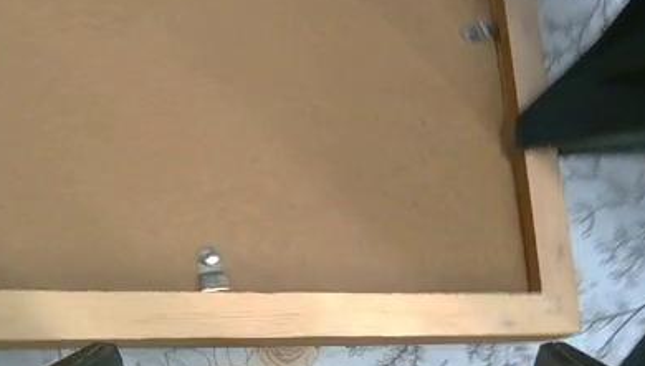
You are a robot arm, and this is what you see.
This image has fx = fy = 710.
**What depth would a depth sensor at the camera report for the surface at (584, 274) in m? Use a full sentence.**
In this image, the depth of the surface at (584, 274) is roughly 0.329 meters.

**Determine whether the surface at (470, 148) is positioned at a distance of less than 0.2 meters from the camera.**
no

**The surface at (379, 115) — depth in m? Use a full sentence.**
The range from the camera to the surface at (379, 115) is 0.296 meters.

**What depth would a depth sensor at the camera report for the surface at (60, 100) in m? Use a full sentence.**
The z-distance from the camera to the surface at (60, 100) is 0.268 meters.

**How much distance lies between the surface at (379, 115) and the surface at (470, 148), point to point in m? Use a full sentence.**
A string stretched from the surface at (379, 115) to the surface at (470, 148) would measure 0.041 meters.

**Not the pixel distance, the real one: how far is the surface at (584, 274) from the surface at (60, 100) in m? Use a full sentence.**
Taking depth into account, the surface at (584, 274) and the surface at (60, 100) are 0.239 meters apart.

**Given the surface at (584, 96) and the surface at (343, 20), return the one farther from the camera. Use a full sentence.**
When the surface at (584, 96) and the surface at (343, 20) are compared by camera distance, the farther is the surface at (343, 20).

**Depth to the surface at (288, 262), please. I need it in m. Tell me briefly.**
The surface at (288, 262) is at a depth of 0.268 meters.

